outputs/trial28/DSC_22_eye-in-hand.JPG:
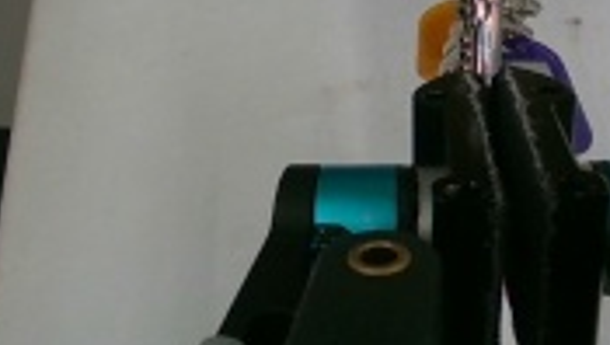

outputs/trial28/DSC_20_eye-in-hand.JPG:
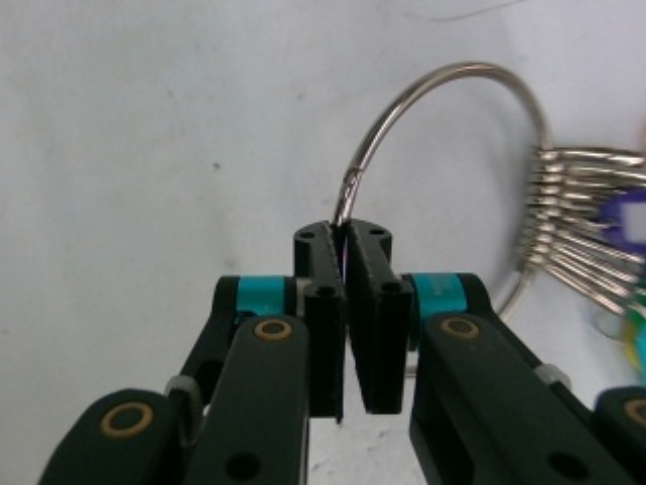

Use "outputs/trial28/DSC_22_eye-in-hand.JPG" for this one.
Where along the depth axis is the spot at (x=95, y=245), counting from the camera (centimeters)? Somewhere near 32.0 cm.
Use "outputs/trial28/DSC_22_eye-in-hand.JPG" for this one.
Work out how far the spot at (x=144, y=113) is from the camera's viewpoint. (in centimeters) It's 35.2 cm away.
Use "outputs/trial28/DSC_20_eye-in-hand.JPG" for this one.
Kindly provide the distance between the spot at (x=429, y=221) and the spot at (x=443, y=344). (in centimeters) 8.3 cm
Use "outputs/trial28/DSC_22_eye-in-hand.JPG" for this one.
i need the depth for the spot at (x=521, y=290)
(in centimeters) 8.9 cm or so.
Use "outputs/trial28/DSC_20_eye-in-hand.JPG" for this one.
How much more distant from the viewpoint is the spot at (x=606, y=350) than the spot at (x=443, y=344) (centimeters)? Approximately 9.0 cm.
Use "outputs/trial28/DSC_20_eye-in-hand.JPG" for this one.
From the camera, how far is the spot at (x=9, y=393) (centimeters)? Around 14.2 cm.
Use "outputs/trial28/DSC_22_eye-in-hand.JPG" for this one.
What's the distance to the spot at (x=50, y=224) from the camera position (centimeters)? I'd say 33.0 cm.
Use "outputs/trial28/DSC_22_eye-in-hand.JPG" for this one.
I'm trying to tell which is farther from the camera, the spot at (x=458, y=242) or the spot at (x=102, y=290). The spot at (x=102, y=290), it's more distant.
